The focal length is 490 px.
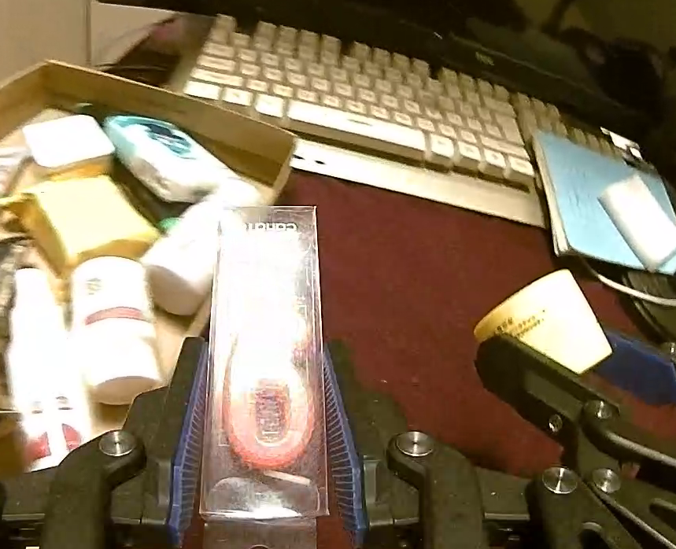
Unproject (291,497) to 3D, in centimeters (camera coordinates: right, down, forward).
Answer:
(-0.9, 5.3, 10.6)

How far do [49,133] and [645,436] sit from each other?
1.017 feet

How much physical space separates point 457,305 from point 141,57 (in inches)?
13.71

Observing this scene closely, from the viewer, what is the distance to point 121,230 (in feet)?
0.680

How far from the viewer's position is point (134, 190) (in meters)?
0.248

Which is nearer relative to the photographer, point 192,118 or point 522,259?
point 192,118

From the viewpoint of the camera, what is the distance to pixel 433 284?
290 mm

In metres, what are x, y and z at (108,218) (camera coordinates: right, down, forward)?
(-0.108, -0.026, 0.208)

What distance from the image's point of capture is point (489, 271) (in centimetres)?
31.4

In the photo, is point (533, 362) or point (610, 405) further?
point (533, 362)

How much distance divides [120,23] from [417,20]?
4.885 ft

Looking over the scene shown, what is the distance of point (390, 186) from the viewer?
0.338 meters

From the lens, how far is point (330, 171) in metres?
0.330

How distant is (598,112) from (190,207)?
42.5 centimetres

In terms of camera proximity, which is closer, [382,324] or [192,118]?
[382,324]

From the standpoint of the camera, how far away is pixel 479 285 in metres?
0.301

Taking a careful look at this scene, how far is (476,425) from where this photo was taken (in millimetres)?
231

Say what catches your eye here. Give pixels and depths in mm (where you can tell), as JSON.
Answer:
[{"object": "clear packet", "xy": [266, 355]}, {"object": "crowded cardboard box", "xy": [182, 104], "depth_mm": 285}]
